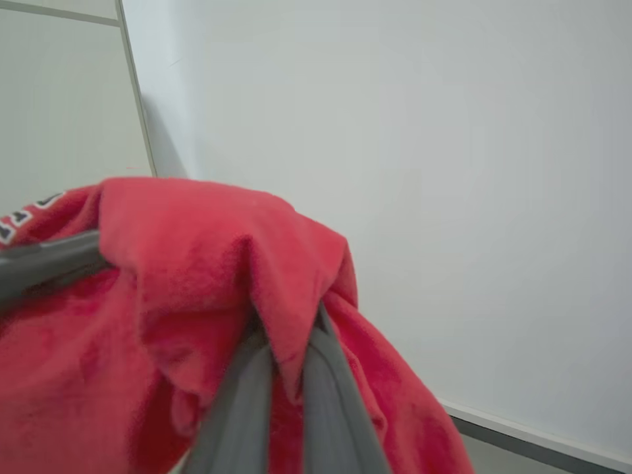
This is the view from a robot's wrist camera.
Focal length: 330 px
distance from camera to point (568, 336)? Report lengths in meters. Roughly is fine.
0.52 meters.
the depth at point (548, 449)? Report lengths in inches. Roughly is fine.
23 inches.
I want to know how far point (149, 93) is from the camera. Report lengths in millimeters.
941 millimeters.
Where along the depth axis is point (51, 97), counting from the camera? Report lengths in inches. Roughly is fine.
23 inches.
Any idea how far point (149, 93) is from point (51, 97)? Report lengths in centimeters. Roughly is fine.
40 centimeters.
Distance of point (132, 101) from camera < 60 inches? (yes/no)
Yes.
